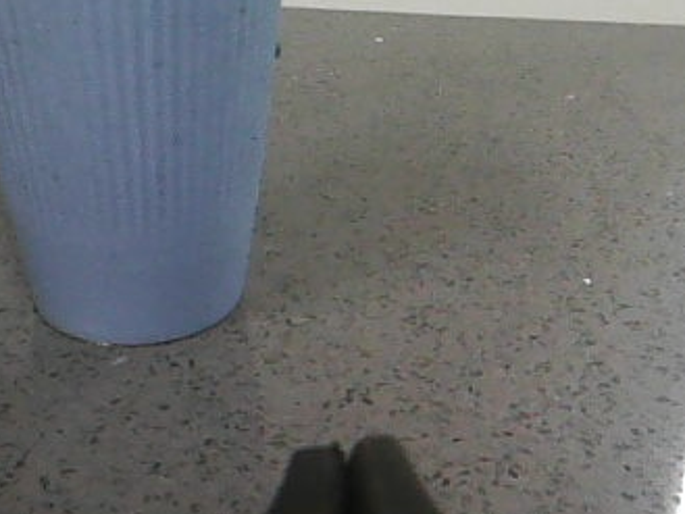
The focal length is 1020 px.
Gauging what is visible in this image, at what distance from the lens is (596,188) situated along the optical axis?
1.180 ft

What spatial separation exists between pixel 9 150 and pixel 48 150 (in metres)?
0.014

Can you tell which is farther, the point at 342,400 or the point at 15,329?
the point at 15,329

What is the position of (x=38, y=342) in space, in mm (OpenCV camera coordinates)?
(-77, 22, 261)

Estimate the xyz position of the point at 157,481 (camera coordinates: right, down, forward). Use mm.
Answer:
(-39, 48, 218)

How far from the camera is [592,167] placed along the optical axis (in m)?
0.376

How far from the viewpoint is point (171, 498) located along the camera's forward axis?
0.214 metres

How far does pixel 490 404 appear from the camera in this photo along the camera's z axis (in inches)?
9.71

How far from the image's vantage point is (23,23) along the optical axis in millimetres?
213

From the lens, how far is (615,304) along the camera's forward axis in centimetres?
29.0

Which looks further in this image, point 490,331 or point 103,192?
point 490,331

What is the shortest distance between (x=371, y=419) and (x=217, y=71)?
0.286ft

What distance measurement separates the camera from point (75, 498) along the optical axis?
8.37 inches

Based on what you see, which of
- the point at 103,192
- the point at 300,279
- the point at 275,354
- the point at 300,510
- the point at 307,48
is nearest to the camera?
the point at 300,510

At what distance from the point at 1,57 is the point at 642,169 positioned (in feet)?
0.793

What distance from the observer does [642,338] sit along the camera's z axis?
276 mm

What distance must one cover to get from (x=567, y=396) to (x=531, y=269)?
63 mm

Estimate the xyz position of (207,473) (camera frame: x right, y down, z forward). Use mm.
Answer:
(-29, 47, 221)

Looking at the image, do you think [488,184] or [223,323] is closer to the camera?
[223,323]

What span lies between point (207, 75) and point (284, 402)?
7.9cm

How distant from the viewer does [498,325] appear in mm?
278

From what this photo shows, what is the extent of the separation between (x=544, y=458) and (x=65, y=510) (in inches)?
4.08

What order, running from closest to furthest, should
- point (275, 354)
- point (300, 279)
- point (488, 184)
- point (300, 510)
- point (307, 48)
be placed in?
point (300, 510) → point (275, 354) → point (300, 279) → point (488, 184) → point (307, 48)
